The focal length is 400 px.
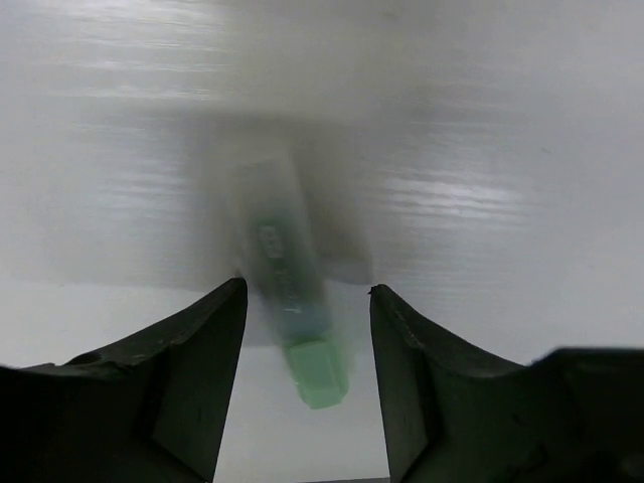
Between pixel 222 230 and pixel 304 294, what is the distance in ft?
0.116

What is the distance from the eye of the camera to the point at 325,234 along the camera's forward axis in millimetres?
141

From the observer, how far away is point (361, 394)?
0.195 metres

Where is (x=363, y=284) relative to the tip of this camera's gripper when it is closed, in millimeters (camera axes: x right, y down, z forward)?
(22, -1, 6)

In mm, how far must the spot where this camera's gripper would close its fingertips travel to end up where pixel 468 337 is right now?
82

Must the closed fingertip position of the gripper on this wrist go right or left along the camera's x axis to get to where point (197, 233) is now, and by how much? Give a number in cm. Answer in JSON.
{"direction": "left", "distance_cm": 3.7}

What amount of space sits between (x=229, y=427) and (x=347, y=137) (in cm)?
15.7

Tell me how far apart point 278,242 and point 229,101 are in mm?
44

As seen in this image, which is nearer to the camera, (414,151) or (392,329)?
(392,329)

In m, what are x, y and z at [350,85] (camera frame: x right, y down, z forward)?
(0.008, -0.046, 0.113)

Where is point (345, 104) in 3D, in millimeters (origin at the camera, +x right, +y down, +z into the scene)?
(7, -42, 116)

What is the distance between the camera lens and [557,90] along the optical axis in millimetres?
120

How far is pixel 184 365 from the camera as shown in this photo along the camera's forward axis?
8.4 cm

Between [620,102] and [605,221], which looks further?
[605,221]

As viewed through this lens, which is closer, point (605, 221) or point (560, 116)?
point (560, 116)

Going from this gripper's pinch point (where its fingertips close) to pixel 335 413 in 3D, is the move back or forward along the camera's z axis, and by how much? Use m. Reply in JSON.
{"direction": "forward", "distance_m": 0.051}

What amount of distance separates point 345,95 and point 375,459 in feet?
0.680

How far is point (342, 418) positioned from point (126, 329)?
11.5cm

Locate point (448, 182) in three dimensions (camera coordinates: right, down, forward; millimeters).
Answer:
(43, -21, 134)

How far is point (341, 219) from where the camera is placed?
138mm

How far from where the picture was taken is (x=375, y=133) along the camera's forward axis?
12.2cm

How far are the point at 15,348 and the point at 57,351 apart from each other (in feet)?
0.050

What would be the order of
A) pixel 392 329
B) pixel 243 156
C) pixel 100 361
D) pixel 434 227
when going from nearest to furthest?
1. pixel 100 361
2. pixel 392 329
3. pixel 243 156
4. pixel 434 227

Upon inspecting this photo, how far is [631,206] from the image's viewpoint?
147mm

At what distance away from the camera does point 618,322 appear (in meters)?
0.184

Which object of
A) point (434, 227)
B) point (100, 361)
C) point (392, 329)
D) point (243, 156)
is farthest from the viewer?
point (434, 227)

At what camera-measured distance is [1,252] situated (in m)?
0.132
